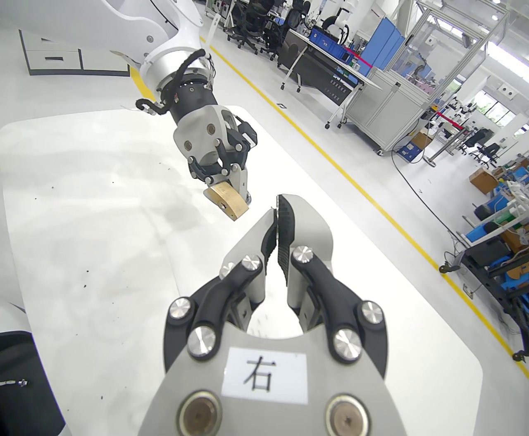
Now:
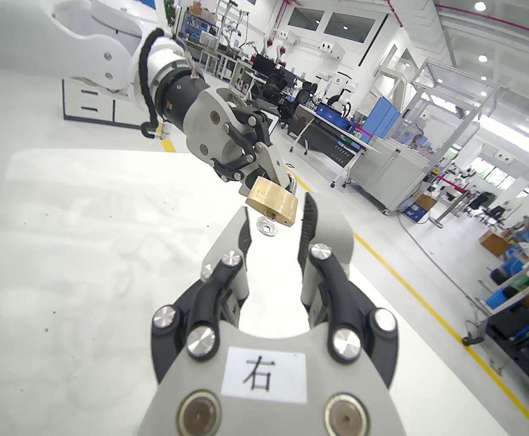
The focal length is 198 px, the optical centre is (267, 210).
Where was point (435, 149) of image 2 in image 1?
[438, 81]
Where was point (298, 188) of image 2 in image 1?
[290, 132]
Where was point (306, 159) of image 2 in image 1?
[298, 97]
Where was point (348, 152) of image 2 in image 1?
[345, 88]
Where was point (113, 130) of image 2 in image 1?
[84, 79]
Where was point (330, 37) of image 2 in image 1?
out of view
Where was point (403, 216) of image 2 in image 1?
[398, 155]
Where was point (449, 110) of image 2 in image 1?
[455, 37]
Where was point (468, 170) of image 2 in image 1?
[469, 105]
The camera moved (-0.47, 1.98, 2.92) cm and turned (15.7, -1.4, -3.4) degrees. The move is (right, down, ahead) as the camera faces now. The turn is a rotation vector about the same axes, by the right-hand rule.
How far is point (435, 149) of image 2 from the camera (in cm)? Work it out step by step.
In image 1: (438, 81)
Lens distortion: too large to triangulate
Depth ≈ 260.9 cm
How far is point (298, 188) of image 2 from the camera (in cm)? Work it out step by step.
In image 1: (290, 132)
Lens distortion: small
Corrected for the turn = (290, 132) rotated by (-15.7, 1.4, 3.4) degrees = (296, 191)
Parallax in y = 191 - 188 = 3 px, too small to triangulate
Depth ≈ 246.9 cm
